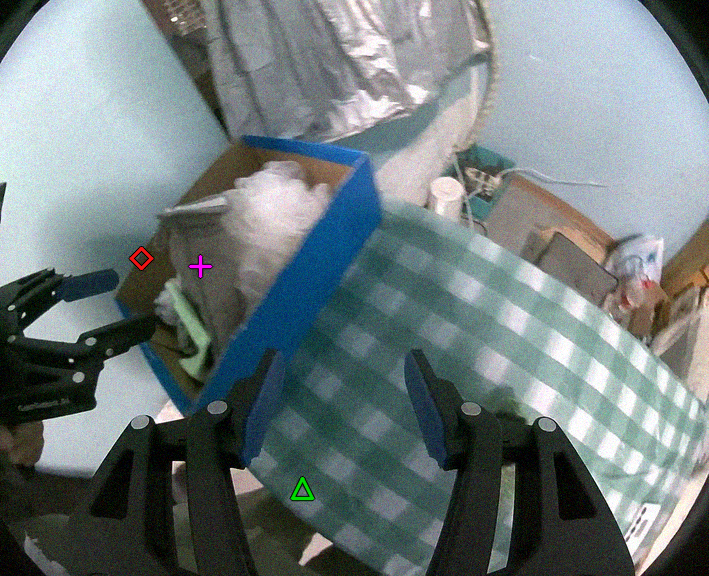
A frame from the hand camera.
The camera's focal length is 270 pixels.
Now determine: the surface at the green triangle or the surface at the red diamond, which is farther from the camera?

the surface at the red diamond

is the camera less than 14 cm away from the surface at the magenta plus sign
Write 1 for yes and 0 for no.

0

